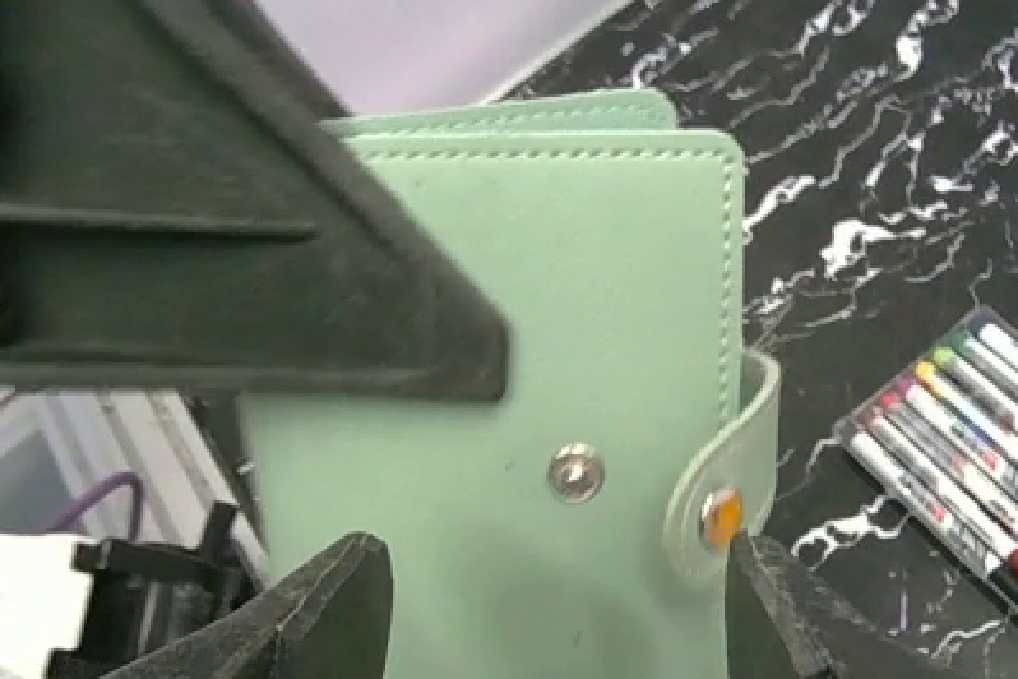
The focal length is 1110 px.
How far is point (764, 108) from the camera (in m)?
0.672
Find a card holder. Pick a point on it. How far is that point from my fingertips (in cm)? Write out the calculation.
Where the fingertips would meet: at (550, 558), depth ≈ 14.9 cm
Card holder: at (549, 504), depth ≈ 17.5 cm
Ahead = object depth − fingertip depth = 17.5 − 14.9 = 2.6 cm
Right of the fingertips ≈ -0.2 cm
Down from the fingertips ≈ -0.5 cm
Straight-line distance = √(ahead² + right² + down²) = √(2.6² + (-0.2)² + (-0.5)²) = 2.7 cm
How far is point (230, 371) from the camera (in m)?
0.160
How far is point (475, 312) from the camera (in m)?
0.163
